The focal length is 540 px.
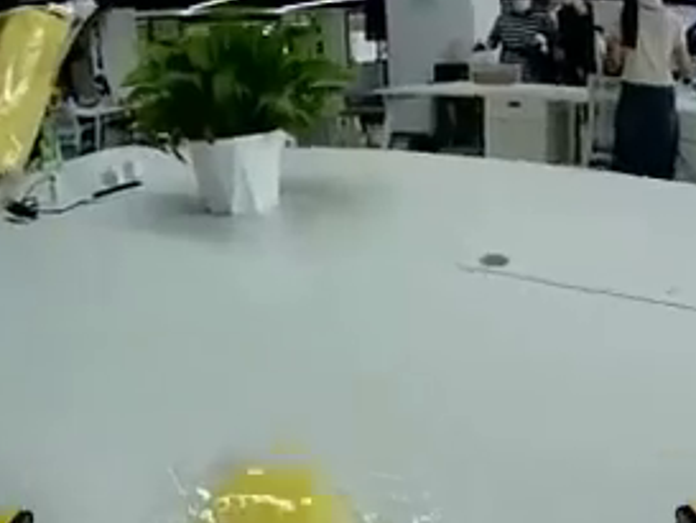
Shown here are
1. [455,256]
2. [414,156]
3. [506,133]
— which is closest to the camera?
[455,256]

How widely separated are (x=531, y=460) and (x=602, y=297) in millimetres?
278

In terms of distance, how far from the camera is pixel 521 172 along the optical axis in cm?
110.1

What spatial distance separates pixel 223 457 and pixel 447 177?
85.8 centimetres

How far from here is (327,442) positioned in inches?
13.67

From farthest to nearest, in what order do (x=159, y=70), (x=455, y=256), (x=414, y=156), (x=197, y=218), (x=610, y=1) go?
1. (x=610, y=1)
2. (x=414, y=156)
3. (x=197, y=218)
4. (x=159, y=70)
5. (x=455, y=256)

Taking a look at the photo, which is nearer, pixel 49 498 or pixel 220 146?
pixel 49 498

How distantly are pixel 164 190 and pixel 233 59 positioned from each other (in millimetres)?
473

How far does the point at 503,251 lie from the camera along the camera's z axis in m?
0.665

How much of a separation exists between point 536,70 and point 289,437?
410.6 cm

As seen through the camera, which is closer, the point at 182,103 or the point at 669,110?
the point at 182,103

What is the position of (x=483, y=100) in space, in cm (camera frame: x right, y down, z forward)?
(94.6, -113.8, 359.4)

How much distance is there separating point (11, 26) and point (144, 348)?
1.081 feet

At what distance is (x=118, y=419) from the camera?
0.375 m

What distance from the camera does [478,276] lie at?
59.5cm

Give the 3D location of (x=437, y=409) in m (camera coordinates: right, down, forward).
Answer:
(0.064, 0.106, 0.374)

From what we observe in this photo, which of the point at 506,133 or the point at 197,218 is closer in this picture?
the point at 197,218

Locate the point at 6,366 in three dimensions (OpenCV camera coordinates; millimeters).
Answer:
(-341, 100, 450)

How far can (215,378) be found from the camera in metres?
0.426

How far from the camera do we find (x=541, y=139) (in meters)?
3.092

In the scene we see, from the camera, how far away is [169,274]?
0.659 meters

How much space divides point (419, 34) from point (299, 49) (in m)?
4.882

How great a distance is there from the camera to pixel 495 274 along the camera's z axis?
1.975ft
